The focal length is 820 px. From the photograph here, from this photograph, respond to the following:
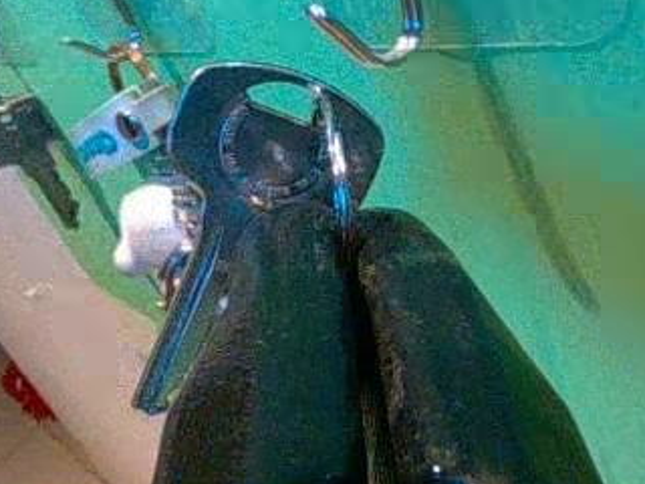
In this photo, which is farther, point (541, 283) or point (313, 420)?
point (541, 283)

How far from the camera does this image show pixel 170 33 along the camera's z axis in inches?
7.01

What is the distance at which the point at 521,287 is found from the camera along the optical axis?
0.495 feet

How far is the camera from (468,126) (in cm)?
13.3

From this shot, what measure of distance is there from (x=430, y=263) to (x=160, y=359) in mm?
52

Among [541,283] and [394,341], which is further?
[541,283]

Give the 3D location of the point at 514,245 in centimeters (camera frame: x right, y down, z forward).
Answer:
(3.4, 0.0, 14.5)

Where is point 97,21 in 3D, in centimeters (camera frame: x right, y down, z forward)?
(-5.7, -5.6, 19.8)

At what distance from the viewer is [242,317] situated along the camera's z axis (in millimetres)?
74

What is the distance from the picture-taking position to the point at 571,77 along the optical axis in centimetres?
11.2

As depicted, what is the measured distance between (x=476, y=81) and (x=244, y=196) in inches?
1.63

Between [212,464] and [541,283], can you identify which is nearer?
[212,464]

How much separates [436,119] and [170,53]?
0.076 meters

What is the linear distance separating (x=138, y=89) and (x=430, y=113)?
7.7 cm

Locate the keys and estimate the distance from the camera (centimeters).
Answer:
(238, 184), 11.2 centimeters

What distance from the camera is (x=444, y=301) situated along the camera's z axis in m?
0.078

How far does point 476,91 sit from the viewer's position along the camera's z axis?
4.96 inches

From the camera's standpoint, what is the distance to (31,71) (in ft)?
0.843
